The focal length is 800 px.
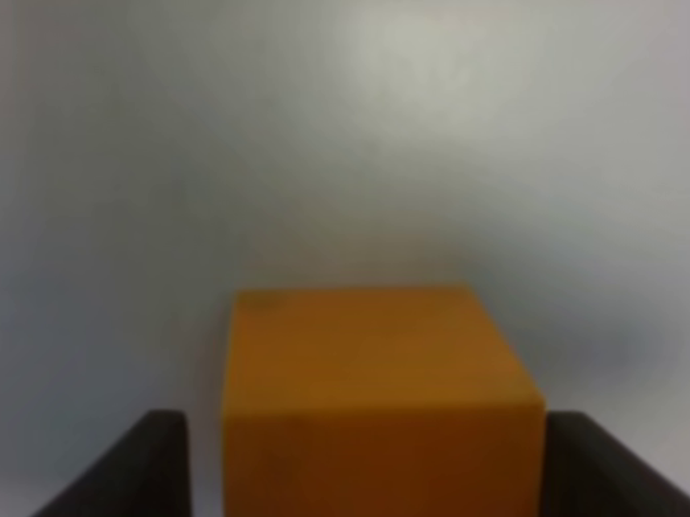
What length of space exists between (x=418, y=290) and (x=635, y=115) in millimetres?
50

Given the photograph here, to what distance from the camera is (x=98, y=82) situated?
0.132 m

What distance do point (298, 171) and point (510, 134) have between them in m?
0.038

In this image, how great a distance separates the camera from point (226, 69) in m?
0.134

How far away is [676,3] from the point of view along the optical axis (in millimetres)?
136

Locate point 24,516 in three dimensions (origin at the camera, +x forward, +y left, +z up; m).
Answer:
(0.164, 0.064, -0.052)

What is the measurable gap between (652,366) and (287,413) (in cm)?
9.1

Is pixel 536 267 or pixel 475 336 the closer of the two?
pixel 475 336

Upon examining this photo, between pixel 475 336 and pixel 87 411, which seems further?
pixel 87 411

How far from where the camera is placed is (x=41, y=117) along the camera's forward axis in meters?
0.134

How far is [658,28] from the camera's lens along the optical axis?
13.8 centimetres

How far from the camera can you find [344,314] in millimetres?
139

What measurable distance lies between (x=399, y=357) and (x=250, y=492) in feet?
0.098

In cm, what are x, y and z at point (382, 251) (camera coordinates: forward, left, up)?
(14.9, -0.7, 0.1)

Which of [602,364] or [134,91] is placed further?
[602,364]

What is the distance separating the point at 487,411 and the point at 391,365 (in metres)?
0.016

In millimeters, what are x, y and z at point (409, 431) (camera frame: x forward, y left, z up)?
(108, -9, -23)

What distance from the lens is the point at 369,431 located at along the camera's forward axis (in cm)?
10.7

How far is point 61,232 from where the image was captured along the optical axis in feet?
0.464

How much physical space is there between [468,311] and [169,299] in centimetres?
5.5

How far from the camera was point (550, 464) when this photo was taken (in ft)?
0.369
